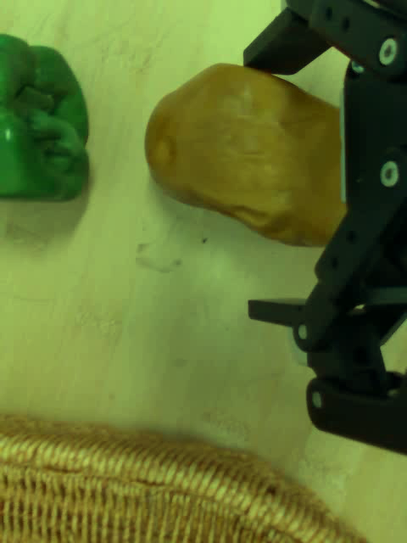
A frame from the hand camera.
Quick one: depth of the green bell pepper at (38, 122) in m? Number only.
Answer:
0.198
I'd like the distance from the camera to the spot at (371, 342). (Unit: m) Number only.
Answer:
0.134
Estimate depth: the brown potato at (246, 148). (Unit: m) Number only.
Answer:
0.171
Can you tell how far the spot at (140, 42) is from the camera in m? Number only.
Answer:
0.230
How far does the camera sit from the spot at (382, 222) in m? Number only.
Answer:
0.096
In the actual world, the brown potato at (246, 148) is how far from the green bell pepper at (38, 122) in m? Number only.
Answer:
0.083
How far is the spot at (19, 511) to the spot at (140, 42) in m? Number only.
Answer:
0.224
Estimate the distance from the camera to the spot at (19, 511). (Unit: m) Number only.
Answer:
0.245
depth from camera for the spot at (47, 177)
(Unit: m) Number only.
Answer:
0.198
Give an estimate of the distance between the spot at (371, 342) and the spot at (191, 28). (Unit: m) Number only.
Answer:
0.161
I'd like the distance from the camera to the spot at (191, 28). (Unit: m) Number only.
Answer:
0.225
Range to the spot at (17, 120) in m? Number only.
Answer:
0.186
